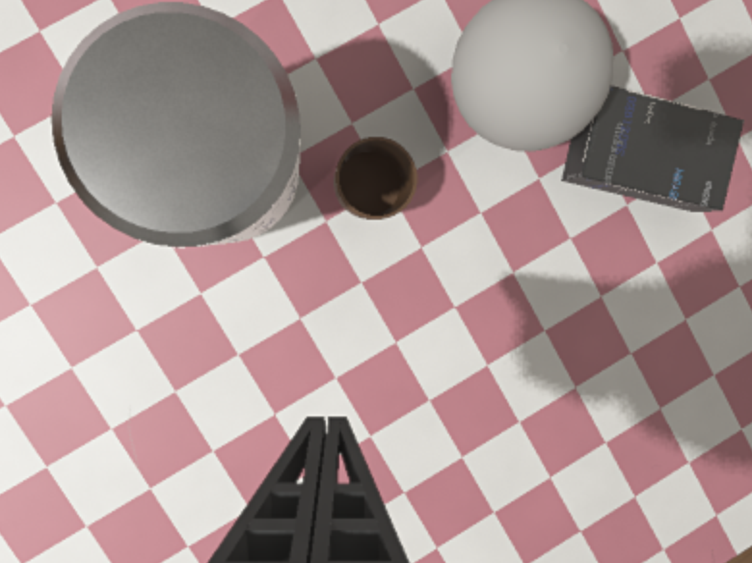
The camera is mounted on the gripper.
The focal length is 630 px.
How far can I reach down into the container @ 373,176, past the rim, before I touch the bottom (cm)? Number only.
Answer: 3
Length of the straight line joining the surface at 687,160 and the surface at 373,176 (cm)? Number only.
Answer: 15
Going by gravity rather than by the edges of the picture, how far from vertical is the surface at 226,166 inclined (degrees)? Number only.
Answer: 90
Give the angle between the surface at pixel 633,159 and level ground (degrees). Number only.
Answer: 0
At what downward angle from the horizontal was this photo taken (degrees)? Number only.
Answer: 82
